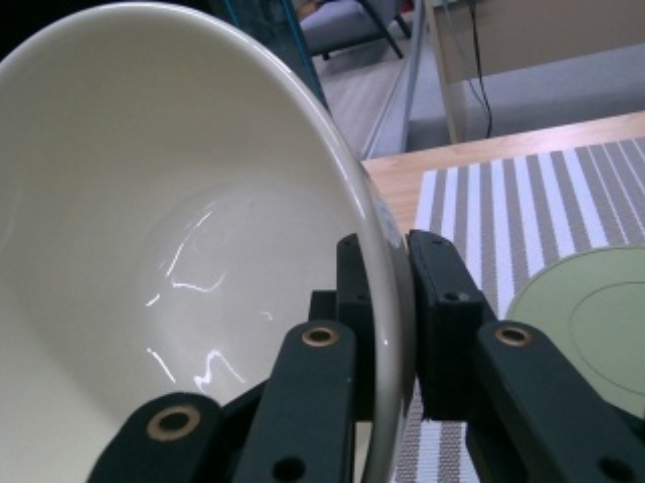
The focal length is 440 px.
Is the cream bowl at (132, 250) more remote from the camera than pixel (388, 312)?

Yep.

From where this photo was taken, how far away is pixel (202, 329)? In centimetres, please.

About 17.7 centimetres.

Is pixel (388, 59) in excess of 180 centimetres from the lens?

Yep.

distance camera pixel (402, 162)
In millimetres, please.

Roughly 506 millimetres from the viewpoint.

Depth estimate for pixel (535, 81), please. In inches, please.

81.6 inches from the camera.

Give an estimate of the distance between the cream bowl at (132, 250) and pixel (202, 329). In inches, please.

1.8 inches

